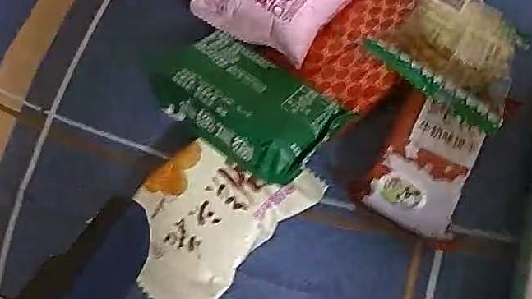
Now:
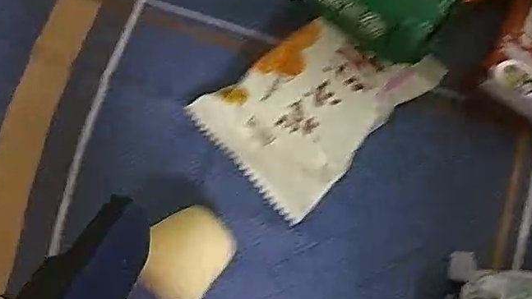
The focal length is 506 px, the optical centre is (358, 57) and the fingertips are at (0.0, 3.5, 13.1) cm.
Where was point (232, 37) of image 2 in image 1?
[129, 153]
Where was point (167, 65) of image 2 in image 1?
[72, 181]
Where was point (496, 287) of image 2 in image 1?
out of view
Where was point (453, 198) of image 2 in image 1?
out of view
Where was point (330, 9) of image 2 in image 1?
[207, 131]
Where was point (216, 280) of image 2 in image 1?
out of view
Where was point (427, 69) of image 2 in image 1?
[307, 185]
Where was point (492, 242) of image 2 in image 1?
out of view
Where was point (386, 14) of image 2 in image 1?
[253, 139]
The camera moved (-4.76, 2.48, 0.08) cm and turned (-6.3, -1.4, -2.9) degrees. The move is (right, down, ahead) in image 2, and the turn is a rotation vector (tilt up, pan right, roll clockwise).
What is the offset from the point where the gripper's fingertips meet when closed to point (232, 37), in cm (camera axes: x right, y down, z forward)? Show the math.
Same point in image 1: (129, 153)
Lens distortion: too large to triangulate
Estimated depth: about 22.4 cm
Right of the camera = (x - centre x) * depth / focal length = (232 - 358) * 22.4 / 506 = -5.6 cm
Down from the camera = (y - centre y) * depth / focal length = (37 - 57) * 22.4 / 506 = -0.9 cm
From the fingertips = (right, down, depth) - fingertips = (-5.6, -0.9, 22.4) - (0.0, 3.5, 13.1) = (-5.6, -4.4, 9.3) cm
Would closing now pinch that exact spot? no
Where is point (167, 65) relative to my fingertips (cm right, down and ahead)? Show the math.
Same point in image 1: (72, 181)
Lens distortion: too large to triangulate
Estimated depth: about 21.6 cm
Right of the camera: about -8.6 cm
Down from the camera: about 0.4 cm
From the fingertips = (right, down, depth) - fingertips = (-8.6, 0.4, 21.6) - (0.0, 3.5, 13.1) = (-8.6, -3.1, 8.5) cm
Would closing now pinch that exact spot? no
